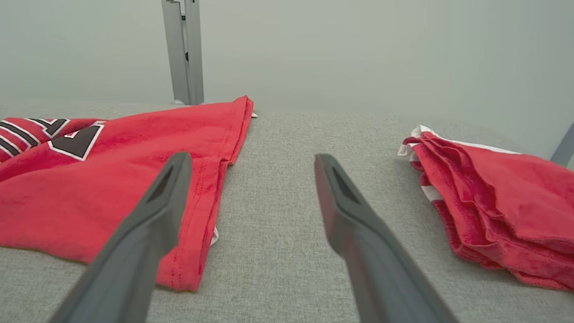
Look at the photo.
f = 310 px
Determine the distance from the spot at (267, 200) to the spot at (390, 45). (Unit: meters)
0.564 metres
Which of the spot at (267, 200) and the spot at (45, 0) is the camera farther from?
The spot at (45, 0)
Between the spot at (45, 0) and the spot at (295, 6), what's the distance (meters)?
0.539 metres
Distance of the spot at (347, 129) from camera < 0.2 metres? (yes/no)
No
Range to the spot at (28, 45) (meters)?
0.619 metres
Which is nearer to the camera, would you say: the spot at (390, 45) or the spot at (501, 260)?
The spot at (501, 260)
